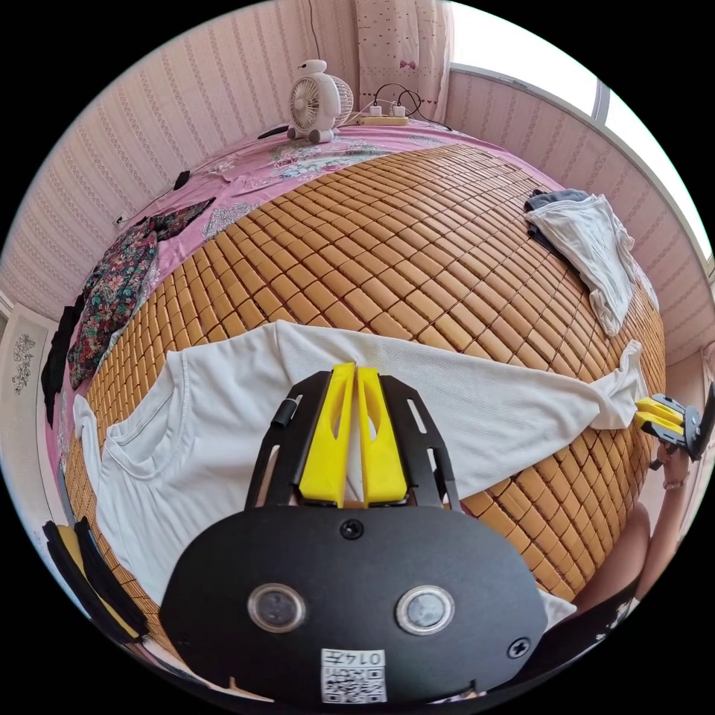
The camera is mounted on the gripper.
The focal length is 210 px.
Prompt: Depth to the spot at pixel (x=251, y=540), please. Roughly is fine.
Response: about 4 centimeters

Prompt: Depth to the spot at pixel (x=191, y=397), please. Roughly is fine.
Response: about 20 centimeters

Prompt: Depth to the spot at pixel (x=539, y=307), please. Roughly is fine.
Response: about 22 centimeters

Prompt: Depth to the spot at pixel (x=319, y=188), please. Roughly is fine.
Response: about 33 centimeters

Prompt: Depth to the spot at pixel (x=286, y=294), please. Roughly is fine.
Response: about 25 centimeters

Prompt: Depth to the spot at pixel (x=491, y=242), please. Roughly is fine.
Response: about 26 centimeters

